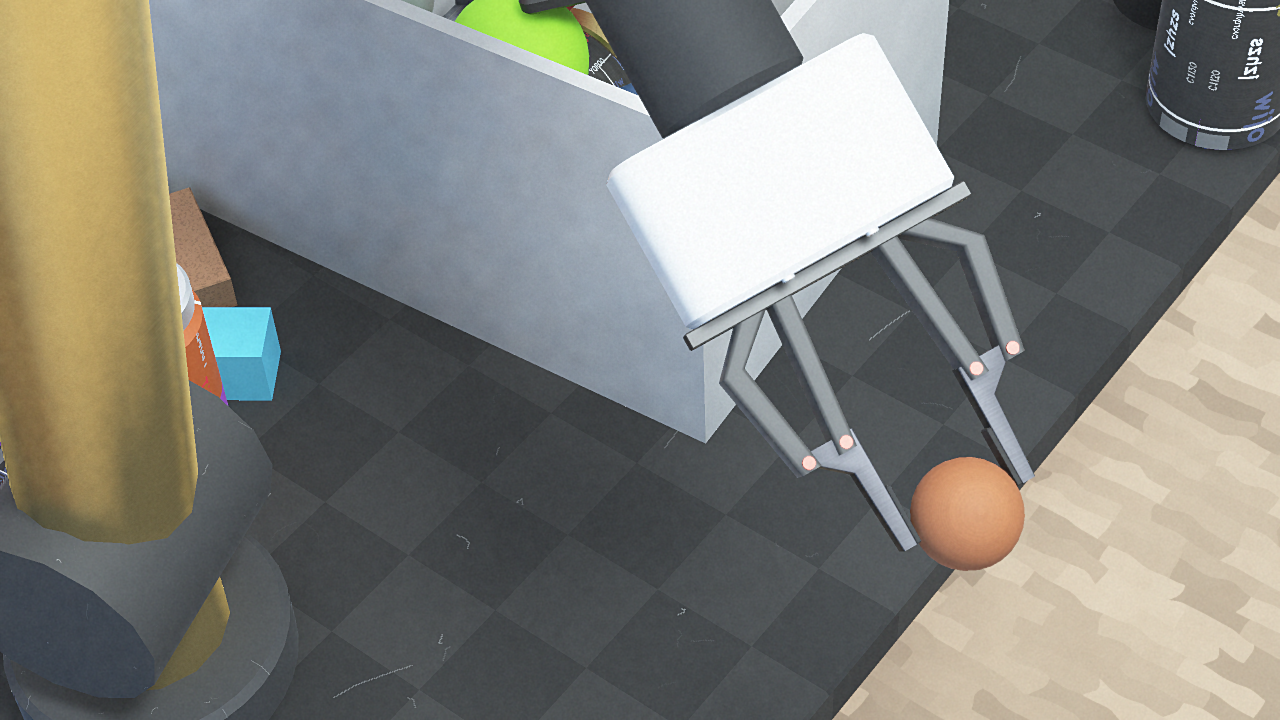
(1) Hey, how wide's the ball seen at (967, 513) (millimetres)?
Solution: about 38 millimeters
